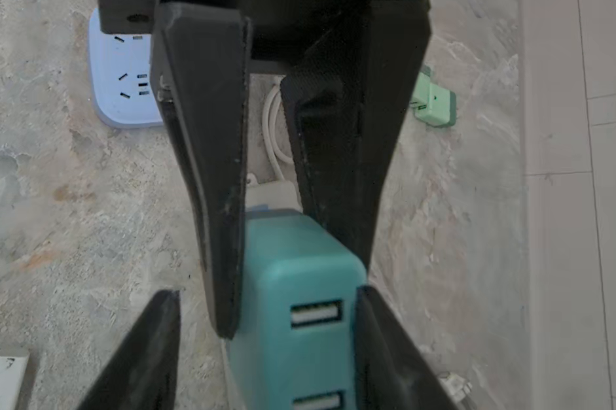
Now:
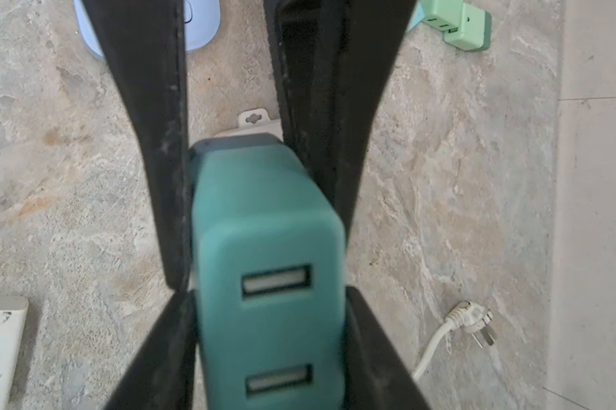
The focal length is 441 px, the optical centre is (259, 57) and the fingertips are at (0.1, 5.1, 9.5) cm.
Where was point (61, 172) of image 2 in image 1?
[67, 226]
